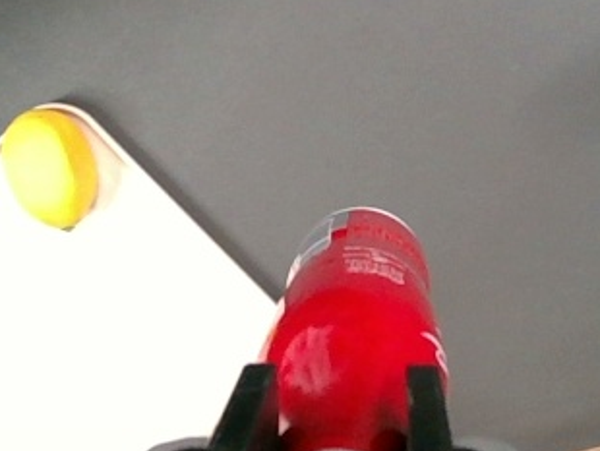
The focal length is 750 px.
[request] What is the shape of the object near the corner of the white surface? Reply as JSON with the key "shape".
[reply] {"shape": "oval"}
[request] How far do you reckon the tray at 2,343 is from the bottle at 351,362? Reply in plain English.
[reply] Approximately 483 mm.
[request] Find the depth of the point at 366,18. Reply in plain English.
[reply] Depth: 506 mm.
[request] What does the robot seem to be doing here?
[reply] Grasping or moving a can
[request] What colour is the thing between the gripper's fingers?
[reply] Red
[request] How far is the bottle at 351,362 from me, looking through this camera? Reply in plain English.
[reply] It's 164 mm away.
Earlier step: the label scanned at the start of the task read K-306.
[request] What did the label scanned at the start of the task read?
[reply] The label read K-306.
